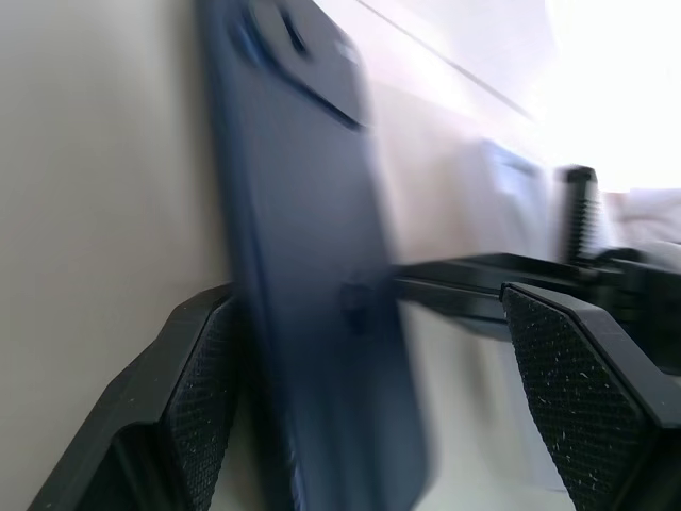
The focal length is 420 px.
**Next, the distance between the surface at <175, 77> and the surface at <201, 37>. Measure in cm. Answer in a sentence.**
I get 1.2 cm.

**Of the surface at <175, 77> and the surface at <609, 330>, which sits deeper in the scene? Answer in a sentence.**
I'd go with the surface at <175, 77>.

**Quick check: how far is the surface at <154, 146> from the surface at <212, 380>? Measure in cm. Answer in a sentence.**
They're about 5.2 cm apart.

**Depth estimate for the surface at <154, 146>, please. Measure in cm. Answer in a sentence.**
It's 9.1 cm away.

**I'm wondering how far the surface at <609, 330> is from the surface at <263, 235>. Measure in cm. Answer in a sentence.**
The distance is about 6.9 cm.

